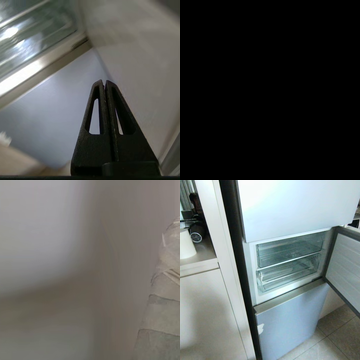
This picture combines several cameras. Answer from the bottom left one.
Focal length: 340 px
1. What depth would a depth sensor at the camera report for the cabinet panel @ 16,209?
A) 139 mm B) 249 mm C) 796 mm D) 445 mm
D) 445 mm
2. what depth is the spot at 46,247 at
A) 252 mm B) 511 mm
B) 511 mm
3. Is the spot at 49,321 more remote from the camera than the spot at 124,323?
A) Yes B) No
B) No
